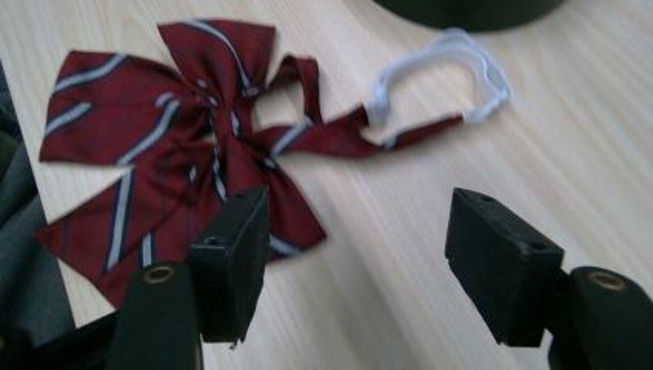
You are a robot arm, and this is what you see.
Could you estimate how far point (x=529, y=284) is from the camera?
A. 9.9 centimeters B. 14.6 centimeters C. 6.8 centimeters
C. 6.8 centimeters
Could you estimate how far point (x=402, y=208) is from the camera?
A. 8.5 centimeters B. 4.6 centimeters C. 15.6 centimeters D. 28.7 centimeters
C. 15.6 centimeters
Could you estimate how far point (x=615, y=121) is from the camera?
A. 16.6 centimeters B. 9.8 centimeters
A. 16.6 centimeters
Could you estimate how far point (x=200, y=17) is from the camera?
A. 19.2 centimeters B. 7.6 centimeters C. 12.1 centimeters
A. 19.2 centimeters
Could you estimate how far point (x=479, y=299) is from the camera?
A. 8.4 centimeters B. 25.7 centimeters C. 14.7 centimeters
A. 8.4 centimeters
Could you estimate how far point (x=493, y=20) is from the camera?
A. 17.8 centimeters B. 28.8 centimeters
A. 17.8 centimeters
